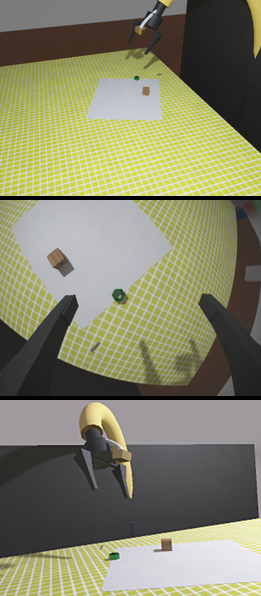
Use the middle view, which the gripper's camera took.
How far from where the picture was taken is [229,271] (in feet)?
1.215

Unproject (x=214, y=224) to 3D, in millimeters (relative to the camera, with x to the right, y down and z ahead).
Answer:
(352, -296, 333)

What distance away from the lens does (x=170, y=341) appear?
311 millimetres

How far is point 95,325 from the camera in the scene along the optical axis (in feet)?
0.837

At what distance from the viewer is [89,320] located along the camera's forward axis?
9.84 inches

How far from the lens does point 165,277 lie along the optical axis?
0.288 m

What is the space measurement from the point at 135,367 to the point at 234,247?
2.185 feet

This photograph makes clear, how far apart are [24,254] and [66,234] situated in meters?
0.124

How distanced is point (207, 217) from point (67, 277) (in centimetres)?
52.4

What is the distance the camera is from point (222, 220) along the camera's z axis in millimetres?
349

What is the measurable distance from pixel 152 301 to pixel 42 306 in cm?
26.5

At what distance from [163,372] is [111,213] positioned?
1.577 feet

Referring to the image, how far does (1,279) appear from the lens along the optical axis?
0.579 ft

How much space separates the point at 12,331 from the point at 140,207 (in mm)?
898

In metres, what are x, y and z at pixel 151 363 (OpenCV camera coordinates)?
(0.062, 0.191, 0.304)

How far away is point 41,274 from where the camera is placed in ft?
0.695

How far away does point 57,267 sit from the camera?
0.212m

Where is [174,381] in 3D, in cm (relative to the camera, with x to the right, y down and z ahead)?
(16.0, 30.8, 34.0)
